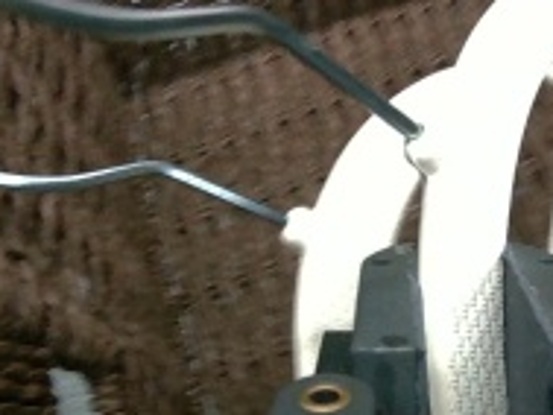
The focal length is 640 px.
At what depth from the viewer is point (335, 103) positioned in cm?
23.4

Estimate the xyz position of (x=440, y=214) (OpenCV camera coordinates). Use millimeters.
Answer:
(27, 1, 100)

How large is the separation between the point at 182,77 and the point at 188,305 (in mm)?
89

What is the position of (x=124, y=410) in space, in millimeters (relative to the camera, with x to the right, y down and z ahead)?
(-32, 44, 144)

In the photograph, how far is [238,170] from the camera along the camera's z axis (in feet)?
0.754

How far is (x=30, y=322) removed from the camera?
0.121 m

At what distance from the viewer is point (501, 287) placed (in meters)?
0.096

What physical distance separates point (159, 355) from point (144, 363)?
0.016 m

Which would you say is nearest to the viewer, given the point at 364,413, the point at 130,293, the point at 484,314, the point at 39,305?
the point at 364,413

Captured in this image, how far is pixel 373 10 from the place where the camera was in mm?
250

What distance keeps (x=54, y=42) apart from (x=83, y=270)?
7.0 centimetres

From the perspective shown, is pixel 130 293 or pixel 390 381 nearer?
pixel 390 381

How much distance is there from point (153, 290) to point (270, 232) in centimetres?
4.1

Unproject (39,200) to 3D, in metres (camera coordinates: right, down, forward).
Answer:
(-0.048, -0.001, 0.146)

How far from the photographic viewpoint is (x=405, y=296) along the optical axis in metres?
0.088

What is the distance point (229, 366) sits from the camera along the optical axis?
0.655 ft

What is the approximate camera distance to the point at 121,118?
23.7 cm

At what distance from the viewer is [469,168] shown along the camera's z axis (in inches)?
4.03

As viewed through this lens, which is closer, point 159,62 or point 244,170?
point 244,170

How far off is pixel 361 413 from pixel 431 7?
0.693ft

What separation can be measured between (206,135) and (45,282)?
0.377ft

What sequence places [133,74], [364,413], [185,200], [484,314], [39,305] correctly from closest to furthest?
1. [364,413]
2. [484,314]
3. [39,305]
4. [185,200]
5. [133,74]

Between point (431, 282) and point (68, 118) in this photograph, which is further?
point (68, 118)
